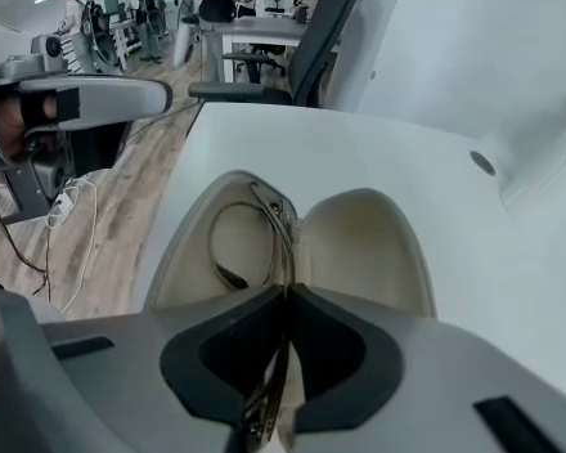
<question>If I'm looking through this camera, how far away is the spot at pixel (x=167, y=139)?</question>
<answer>1.32m</answer>
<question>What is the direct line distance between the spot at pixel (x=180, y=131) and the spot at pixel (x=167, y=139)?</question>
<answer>0.13m</answer>
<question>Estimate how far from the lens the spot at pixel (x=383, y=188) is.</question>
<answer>0.21m</answer>
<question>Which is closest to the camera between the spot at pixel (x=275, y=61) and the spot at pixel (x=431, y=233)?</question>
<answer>the spot at pixel (x=431, y=233)</answer>
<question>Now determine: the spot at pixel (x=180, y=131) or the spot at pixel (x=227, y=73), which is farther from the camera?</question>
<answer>the spot at pixel (x=180, y=131)</answer>
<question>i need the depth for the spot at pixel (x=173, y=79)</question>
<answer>1.92m</answer>
